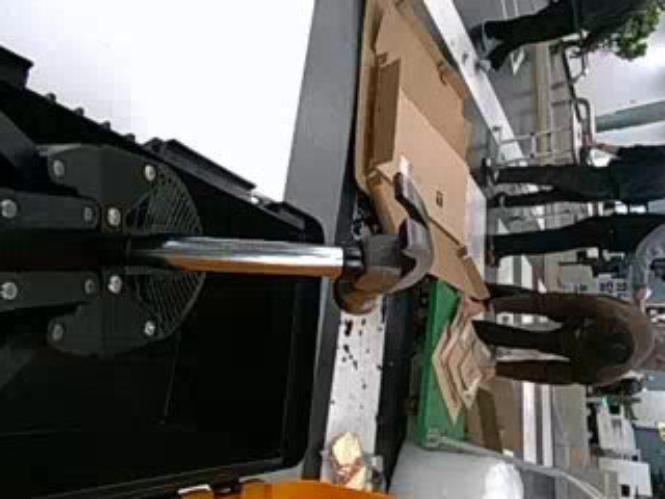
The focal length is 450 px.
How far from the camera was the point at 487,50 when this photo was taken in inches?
173.35

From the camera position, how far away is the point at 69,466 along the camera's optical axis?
0.759 ft

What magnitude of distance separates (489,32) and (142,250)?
15.659 ft

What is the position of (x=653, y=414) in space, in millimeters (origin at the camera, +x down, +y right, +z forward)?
(3151, 6113, 8358)

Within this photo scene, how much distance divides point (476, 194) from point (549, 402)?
327.9 centimetres

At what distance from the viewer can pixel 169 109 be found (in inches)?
16.69

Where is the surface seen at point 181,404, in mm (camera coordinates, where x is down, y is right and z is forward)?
(132, -128, 387)

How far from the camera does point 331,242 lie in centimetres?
194.8

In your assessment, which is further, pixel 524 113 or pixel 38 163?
pixel 524 113

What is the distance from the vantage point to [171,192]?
194mm

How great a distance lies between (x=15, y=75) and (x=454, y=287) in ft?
8.861

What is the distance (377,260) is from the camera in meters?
0.206

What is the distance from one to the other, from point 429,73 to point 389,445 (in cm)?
237.6

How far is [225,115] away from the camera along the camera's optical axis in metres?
0.482

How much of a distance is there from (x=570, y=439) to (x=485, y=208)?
12.313ft

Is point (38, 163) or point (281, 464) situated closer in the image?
point (38, 163)

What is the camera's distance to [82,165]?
5.85 inches

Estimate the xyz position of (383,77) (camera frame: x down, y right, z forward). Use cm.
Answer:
(-89.8, 26.7, 234.7)

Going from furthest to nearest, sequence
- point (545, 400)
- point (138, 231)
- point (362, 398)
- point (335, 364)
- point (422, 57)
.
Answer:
point (545, 400)
point (422, 57)
point (362, 398)
point (335, 364)
point (138, 231)

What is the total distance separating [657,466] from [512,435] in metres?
7.599

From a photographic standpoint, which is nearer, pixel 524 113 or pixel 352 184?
pixel 352 184

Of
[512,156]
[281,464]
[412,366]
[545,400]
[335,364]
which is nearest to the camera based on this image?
[281,464]

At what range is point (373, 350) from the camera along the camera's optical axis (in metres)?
2.144
